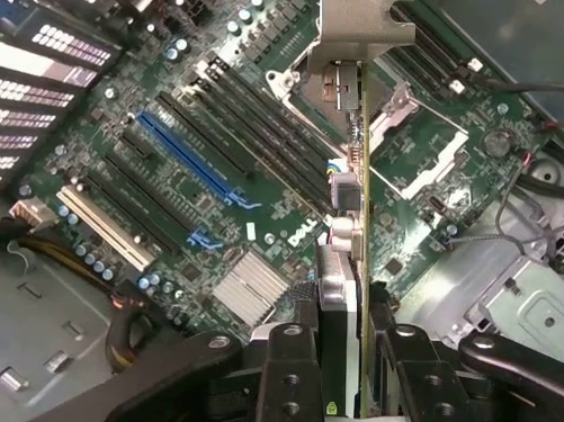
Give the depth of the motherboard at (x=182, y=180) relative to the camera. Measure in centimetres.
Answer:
approximately 34.1cm
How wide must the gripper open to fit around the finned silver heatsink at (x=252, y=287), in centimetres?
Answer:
approximately 4.1cm
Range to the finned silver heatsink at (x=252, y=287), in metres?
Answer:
approximately 0.336m
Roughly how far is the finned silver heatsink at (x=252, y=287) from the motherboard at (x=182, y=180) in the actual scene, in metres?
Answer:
approximately 0.098m
